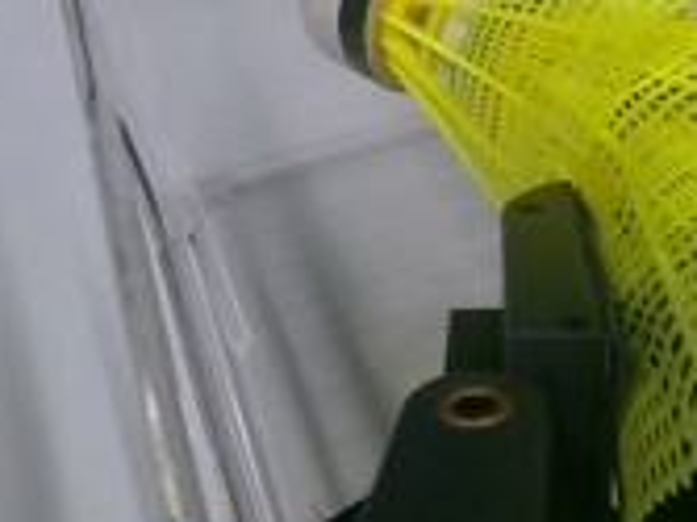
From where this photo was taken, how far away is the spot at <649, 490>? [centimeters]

around 7.7 cm

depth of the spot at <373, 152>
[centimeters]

around 21.6 cm

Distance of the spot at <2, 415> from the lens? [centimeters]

around 18.6 cm

